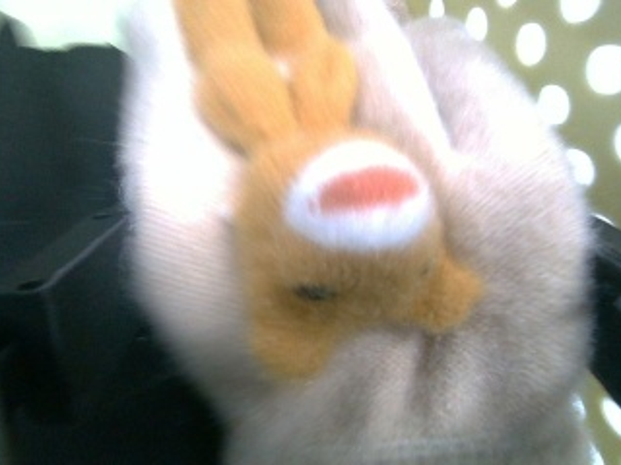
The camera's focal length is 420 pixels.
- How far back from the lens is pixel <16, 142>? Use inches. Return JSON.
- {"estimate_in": 4.4}
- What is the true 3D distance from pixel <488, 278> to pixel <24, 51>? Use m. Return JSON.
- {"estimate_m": 0.140}
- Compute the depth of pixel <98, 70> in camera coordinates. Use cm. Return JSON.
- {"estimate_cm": 12.6}
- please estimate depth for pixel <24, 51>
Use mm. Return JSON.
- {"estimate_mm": 123}
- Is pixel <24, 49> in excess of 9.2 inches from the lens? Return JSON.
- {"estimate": false}
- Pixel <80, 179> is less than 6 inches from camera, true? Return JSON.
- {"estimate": true}
